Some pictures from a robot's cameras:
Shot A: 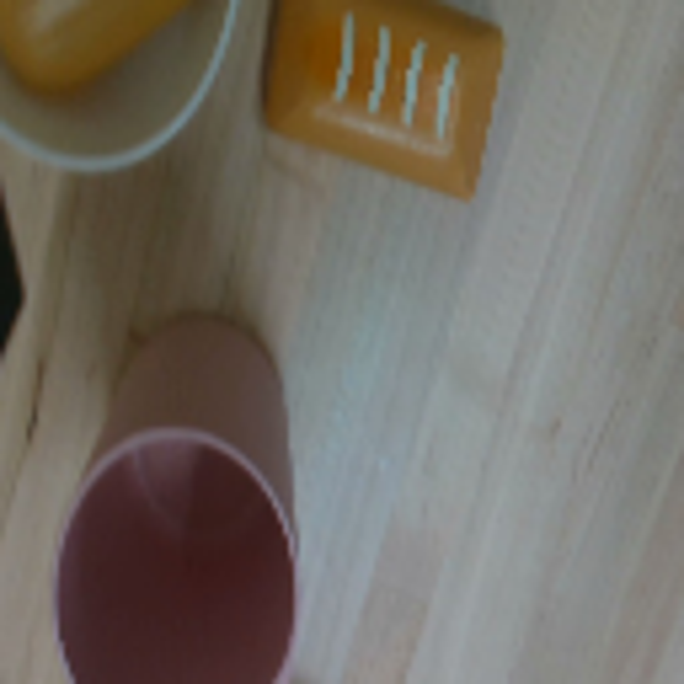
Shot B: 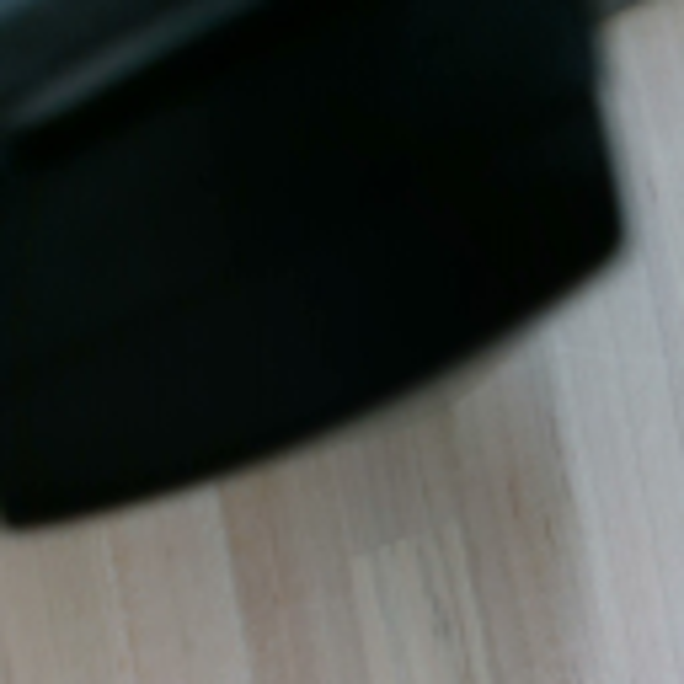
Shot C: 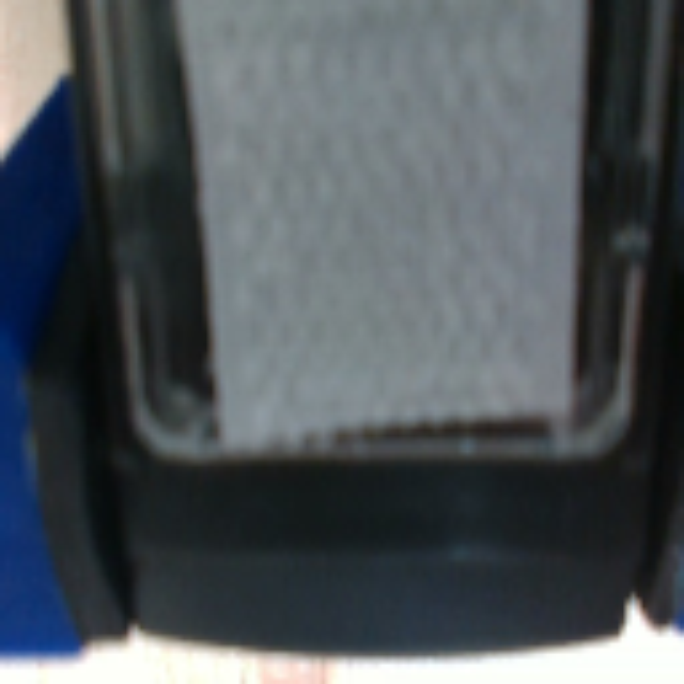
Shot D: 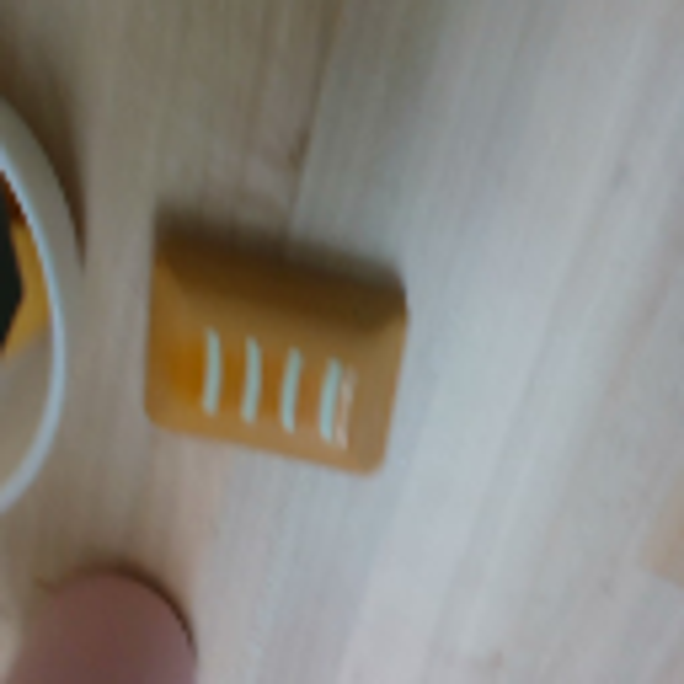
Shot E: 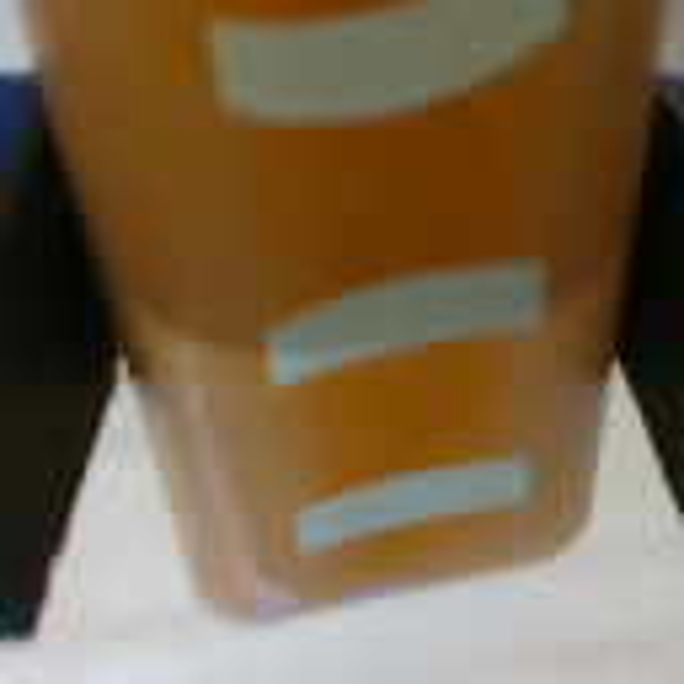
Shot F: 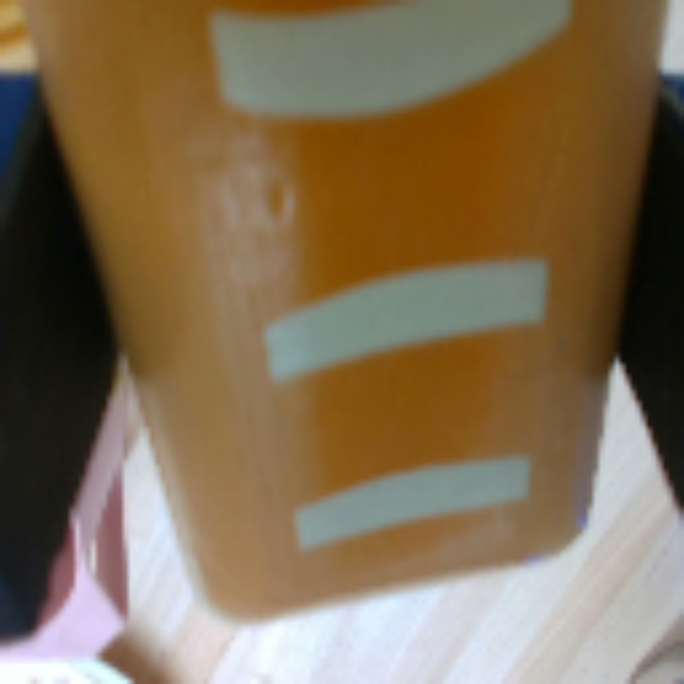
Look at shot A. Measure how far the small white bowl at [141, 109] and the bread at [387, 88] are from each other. 9.2 centimeters
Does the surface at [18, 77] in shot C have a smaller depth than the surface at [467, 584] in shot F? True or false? true
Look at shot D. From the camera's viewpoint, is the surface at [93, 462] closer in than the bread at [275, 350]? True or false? false
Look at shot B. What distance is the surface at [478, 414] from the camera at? 18.0 centimeters
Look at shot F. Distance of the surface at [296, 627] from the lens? 43.1 centimeters
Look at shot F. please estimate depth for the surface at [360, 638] 43.7 centimeters
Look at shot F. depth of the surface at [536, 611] 44.1 centimeters
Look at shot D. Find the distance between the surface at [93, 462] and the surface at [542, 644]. 19.8 centimeters
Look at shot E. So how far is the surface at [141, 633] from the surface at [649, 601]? 12.1 centimeters
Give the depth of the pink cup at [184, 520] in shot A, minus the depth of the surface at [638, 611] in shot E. 14.1 centimeters
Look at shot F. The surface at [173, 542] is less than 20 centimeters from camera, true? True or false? false
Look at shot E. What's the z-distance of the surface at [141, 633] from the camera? 15.0 centimeters
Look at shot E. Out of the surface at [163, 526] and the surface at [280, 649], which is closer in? the surface at [163, 526]
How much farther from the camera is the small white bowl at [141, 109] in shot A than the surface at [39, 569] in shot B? 3.5 centimeters
